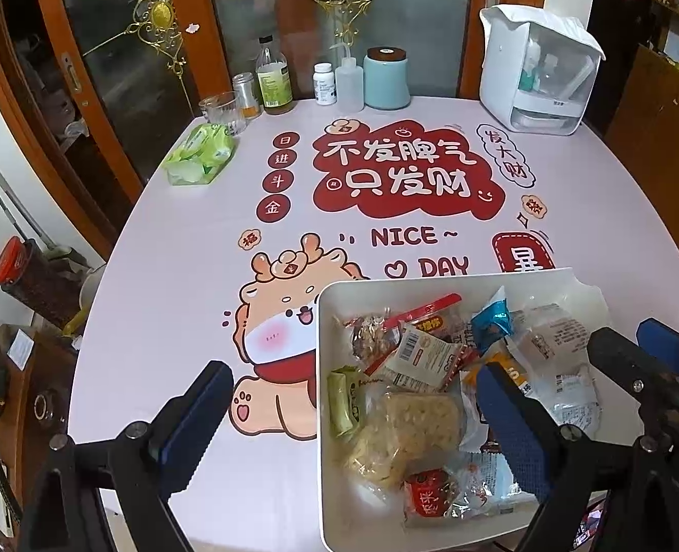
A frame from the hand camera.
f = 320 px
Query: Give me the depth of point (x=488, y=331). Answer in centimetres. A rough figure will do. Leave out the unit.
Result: 28
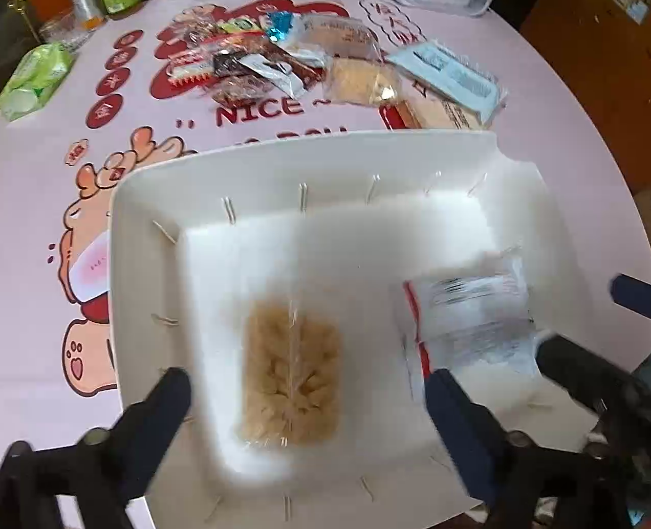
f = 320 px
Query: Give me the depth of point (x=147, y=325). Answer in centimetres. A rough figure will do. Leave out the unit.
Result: 17
